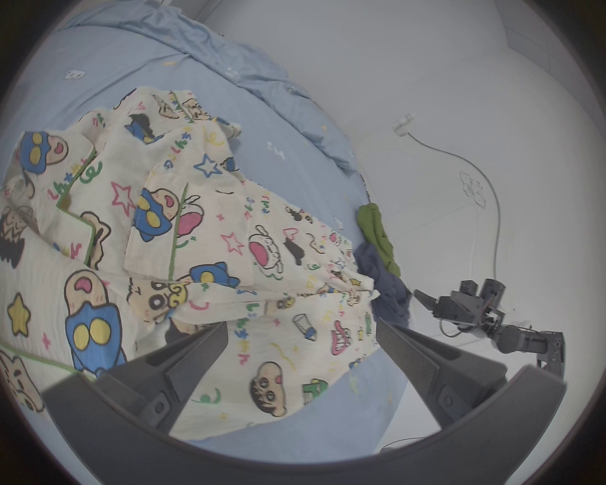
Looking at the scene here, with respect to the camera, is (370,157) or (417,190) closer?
(417,190)

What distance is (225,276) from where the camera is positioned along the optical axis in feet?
0.466

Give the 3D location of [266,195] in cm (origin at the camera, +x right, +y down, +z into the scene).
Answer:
(-5.4, -6.9, 23.5)

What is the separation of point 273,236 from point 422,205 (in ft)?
2.896

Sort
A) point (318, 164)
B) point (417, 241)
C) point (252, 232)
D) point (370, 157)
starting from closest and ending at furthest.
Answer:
point (252, 232)
point (318, 164)
point (417, 241)
point (370, 157)

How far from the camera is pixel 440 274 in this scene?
2.043 ft

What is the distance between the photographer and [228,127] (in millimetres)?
166

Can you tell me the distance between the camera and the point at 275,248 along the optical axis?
198 millimetres

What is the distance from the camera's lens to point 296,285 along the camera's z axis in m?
0.214

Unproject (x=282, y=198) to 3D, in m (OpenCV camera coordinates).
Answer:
(-0.033, -0.070, 0.257)

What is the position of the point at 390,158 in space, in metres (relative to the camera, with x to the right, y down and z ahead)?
(0.581, -0.555, 0.926)

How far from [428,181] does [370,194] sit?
36.2 cm

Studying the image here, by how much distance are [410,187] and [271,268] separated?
956mm

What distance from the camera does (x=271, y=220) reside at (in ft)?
0.757

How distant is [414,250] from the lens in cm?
73.0

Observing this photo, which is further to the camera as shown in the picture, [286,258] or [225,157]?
[286,258]

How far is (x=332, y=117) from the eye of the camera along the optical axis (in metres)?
1.356

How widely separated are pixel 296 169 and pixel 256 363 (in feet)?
1.177

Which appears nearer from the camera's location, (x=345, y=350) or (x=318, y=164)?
(x=345, y=350)

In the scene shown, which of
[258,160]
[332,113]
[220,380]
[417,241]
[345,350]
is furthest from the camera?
[332,113]

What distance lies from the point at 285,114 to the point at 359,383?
70.3 cm

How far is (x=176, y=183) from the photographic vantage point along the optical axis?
128 mm

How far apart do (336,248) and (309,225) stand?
0.250 ft
